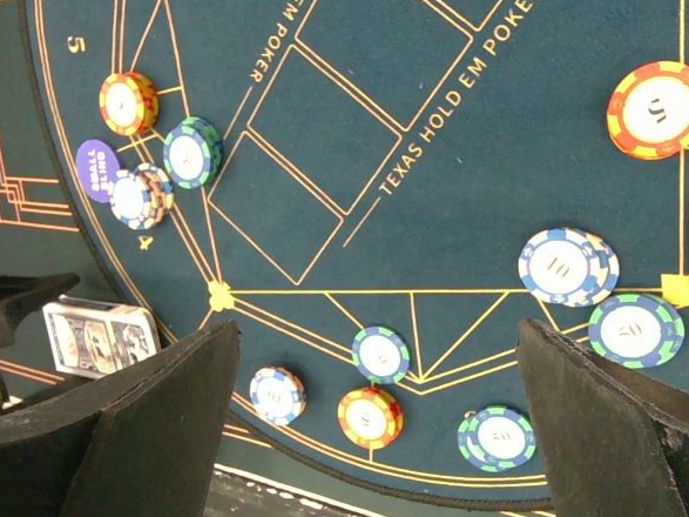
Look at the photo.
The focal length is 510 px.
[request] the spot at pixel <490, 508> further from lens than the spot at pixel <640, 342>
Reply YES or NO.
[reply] YES.
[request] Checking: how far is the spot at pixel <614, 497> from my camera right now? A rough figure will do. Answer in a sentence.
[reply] Looking through the camera, the spot at pixel <614, 497> is about 82 mm away.
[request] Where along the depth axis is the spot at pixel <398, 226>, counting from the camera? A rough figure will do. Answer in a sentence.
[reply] The distance from the camera to the spot at pixel <398, 226> comes out to 303 mm.
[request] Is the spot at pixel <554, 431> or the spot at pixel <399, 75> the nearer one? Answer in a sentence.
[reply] When the spot at pixel <554, 431> and the spot at pixel <399, 75> are compared by distance to the camera, the closer is the spot at pixel <554, 431>.
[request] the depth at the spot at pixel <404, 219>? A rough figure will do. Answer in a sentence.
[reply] Measured from the camera, the spot at pixel <404, 219> is 300 mm away.
